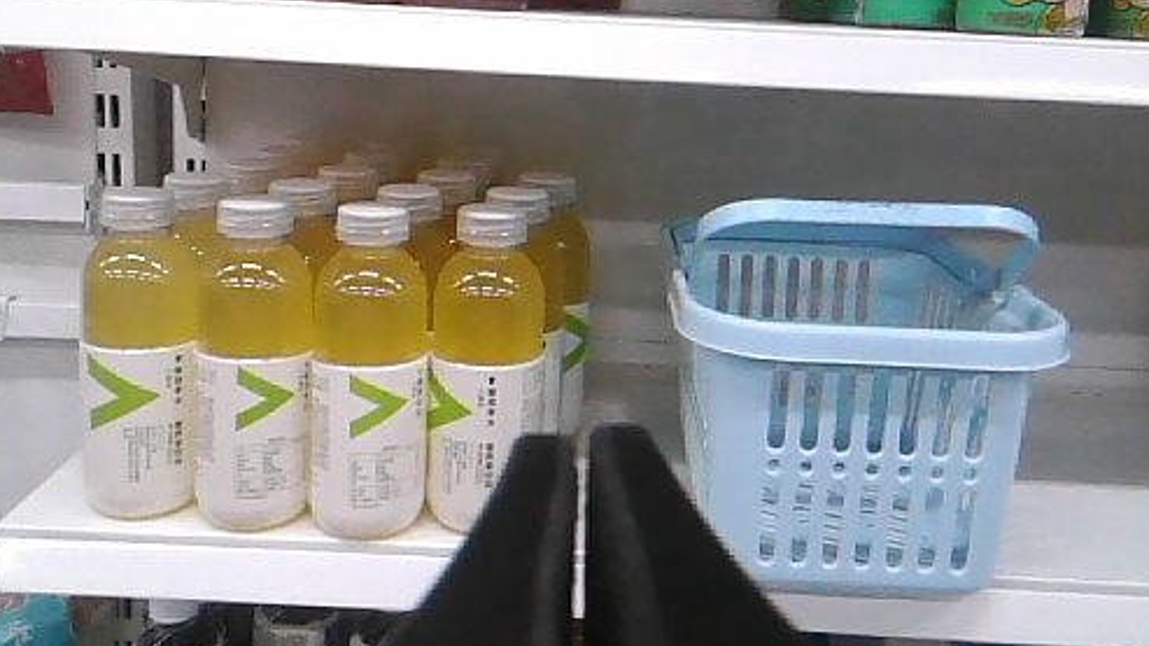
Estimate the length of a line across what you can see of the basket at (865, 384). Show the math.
Physical size ≈ 20.4 cm
Opposite edges: (860, 592), (871, 203)
Size in pixels = √((871 − 860)² + (592 − 203)²) = 389 px
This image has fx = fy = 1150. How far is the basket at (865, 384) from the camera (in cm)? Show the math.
Distance = focal length × physical size ÷ size in pixels = 1150 × 20.4 ÷ 389 = 60.3 cm
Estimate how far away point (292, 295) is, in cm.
62.7
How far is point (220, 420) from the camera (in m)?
0.63
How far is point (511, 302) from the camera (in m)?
0.63
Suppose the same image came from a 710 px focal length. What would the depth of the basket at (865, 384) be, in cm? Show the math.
Distance = focal length × physical size ÷ size in pixels = 710 × 20.4 ÷ 389 = 37.2 cm
